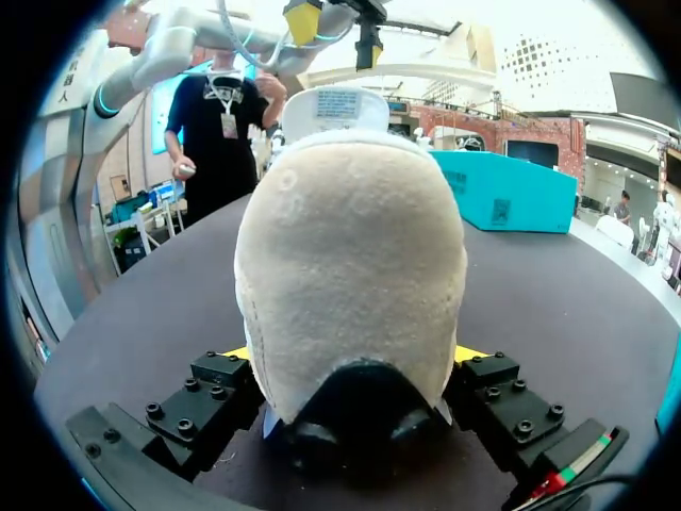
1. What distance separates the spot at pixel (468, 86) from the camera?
Somewhere near 396.4 cm.
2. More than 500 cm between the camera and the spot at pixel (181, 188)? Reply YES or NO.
NO
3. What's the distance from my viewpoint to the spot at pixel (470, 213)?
About 38.6 cm.
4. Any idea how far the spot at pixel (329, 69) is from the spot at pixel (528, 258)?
Estimated: 554.8 cm.
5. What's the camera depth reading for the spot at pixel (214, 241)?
I'd estimate 34.5 cm.
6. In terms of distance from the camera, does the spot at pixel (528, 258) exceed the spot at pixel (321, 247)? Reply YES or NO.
YES
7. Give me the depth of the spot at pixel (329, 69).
The camera is 364.3 cm from the spot at pixel (329, 69).
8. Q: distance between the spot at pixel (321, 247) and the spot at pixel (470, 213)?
My estimate is 41.8 cm.
